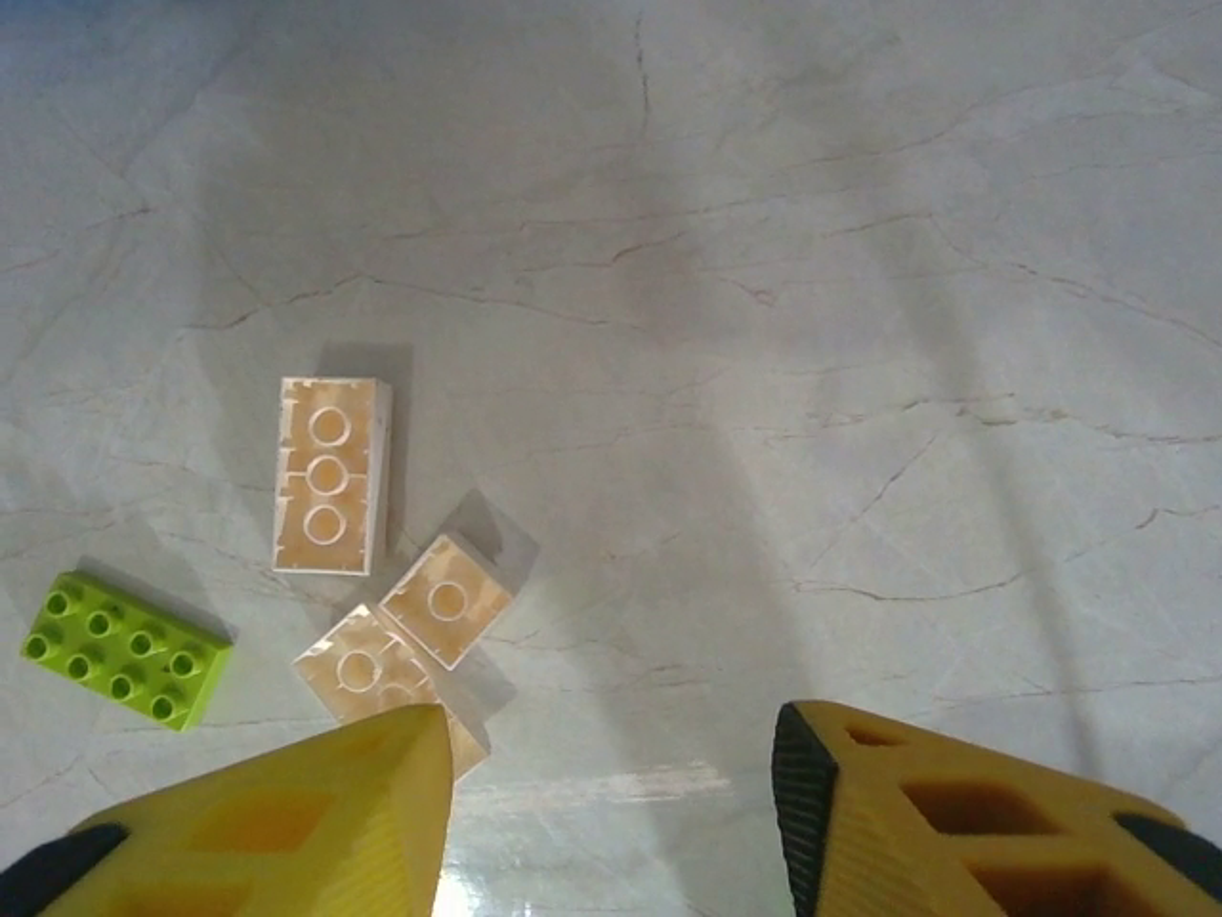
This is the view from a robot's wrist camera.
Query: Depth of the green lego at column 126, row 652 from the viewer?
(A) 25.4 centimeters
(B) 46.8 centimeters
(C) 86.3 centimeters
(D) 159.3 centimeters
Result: A
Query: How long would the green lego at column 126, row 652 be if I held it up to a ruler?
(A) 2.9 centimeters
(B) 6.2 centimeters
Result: B
